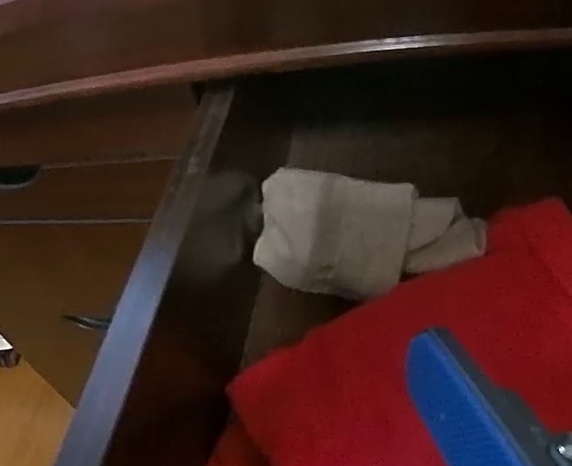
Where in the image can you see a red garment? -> x=356, y=408
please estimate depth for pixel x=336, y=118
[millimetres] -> 315
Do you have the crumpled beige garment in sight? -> yes
